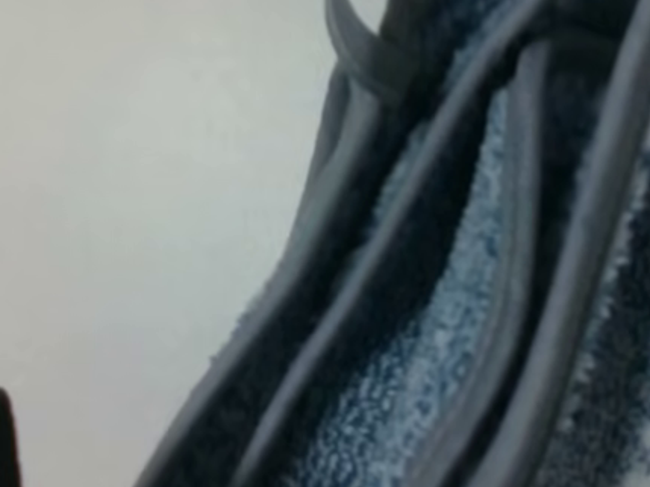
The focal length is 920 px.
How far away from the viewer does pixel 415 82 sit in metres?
0.21

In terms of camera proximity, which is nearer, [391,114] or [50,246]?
[391,114]

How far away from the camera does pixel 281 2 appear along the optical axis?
23.6 centimetres

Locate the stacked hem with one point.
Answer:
(520, 305)

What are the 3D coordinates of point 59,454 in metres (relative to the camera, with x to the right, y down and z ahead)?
(-0.069, 0.055, 0.245)

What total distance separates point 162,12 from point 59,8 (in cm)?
3.1

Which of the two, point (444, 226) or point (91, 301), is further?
point (91, 301)

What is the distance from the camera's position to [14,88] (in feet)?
0.85

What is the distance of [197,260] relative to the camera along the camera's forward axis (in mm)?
238

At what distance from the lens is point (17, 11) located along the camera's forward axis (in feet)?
0.85

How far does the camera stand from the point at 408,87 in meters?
0.21

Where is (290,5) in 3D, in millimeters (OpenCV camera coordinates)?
(-9, -61, 235)

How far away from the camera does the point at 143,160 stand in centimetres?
24.5

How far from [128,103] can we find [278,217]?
0.176ft

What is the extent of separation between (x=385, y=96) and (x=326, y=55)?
30 millimetres

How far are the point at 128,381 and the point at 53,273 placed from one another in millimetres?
36

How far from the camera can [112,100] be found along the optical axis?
0.25 m
